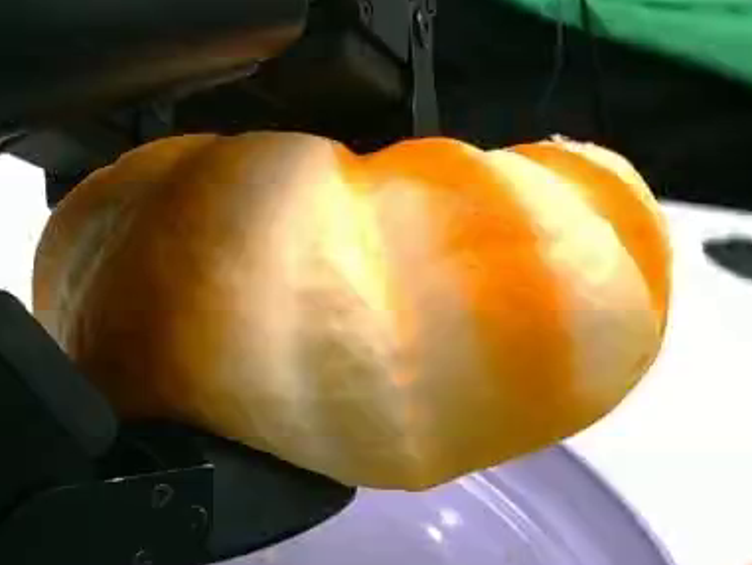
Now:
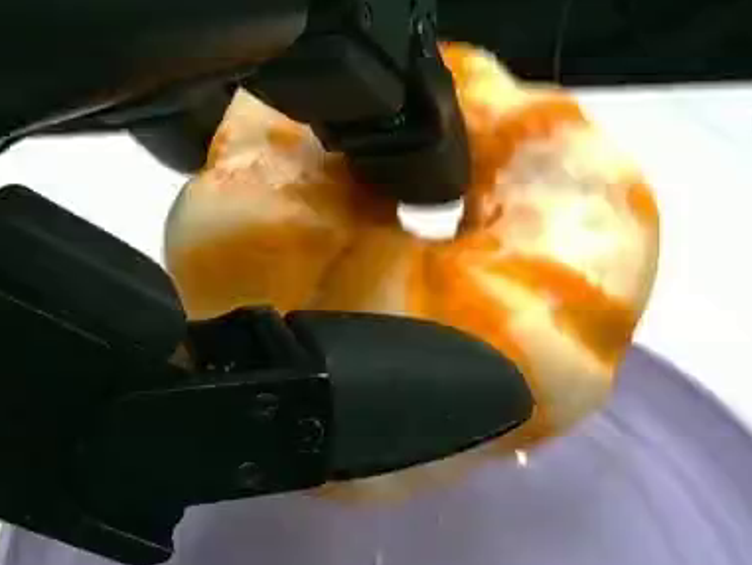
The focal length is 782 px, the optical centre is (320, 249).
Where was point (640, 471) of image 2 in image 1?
out of view
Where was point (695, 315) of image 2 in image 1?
[622, 422]
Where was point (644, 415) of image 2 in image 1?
[560, 514]
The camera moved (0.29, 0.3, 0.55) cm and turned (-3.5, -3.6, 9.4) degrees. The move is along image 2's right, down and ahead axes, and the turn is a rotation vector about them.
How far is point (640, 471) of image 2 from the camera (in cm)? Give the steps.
In image 1: out of view, so can't triangulate
Depth ≈ 22.6 cm
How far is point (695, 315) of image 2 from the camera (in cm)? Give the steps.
In image 1: (622, 422)
Lens distortion: small
With the camera's turn undone = (622, 422) rotated by (3.5, 3.6, -9.4) degrees = (697, 320)
Disparity in y = 320 - 315 = 5 px, too small to triangulate
Depth ≈ 30.7 cm
